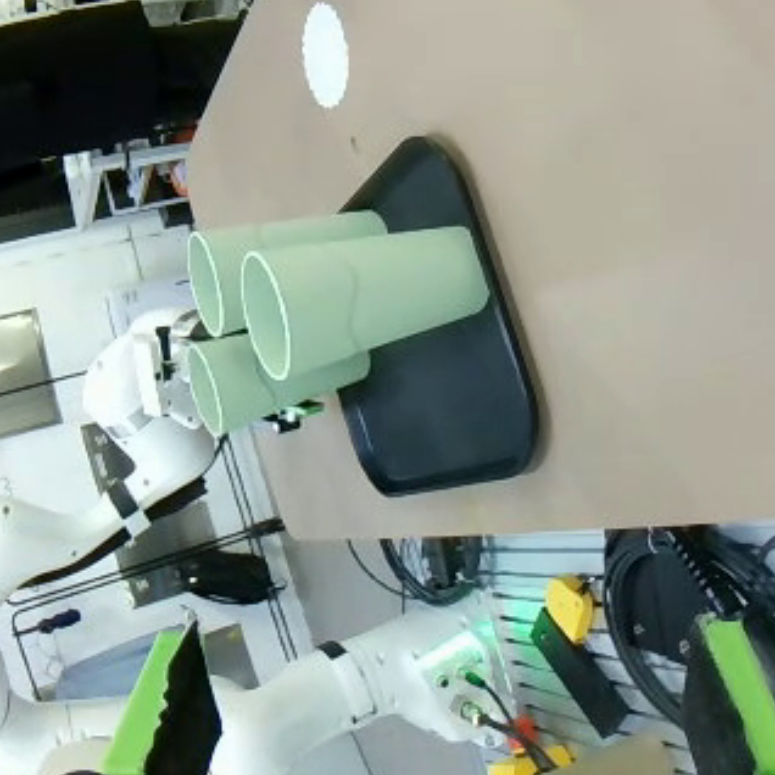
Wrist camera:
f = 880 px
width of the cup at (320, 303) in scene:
7.1 centimeters.
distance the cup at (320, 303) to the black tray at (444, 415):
21.4 centimeters.
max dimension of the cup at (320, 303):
16.5 centimeters.
